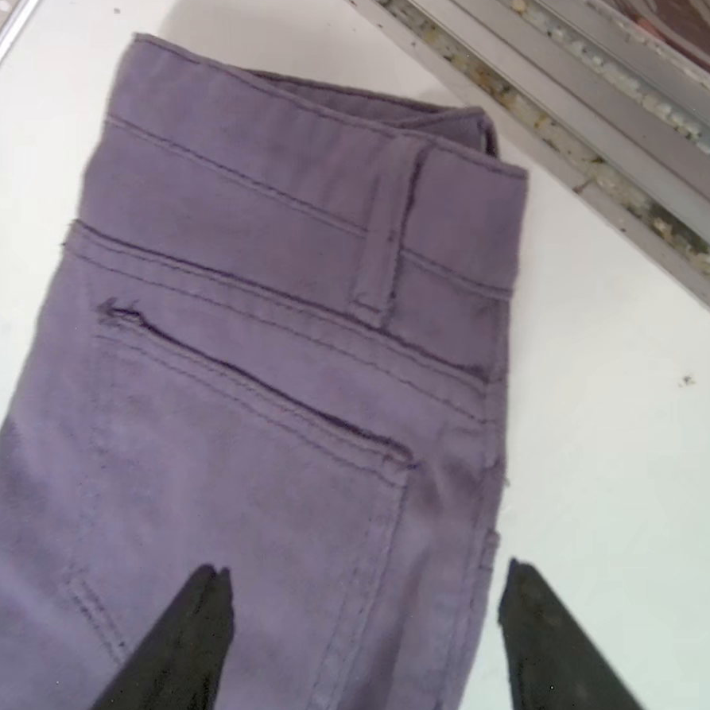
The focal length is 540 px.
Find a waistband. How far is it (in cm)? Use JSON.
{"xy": [265, 181], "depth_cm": 18.0}
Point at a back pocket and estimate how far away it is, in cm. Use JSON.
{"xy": [249, 444], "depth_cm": 18.2}
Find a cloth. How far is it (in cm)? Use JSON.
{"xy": [265, 395], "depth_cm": 18.0}
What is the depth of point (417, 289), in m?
0.17
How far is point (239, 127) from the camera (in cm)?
18.1
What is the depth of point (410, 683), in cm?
16.7
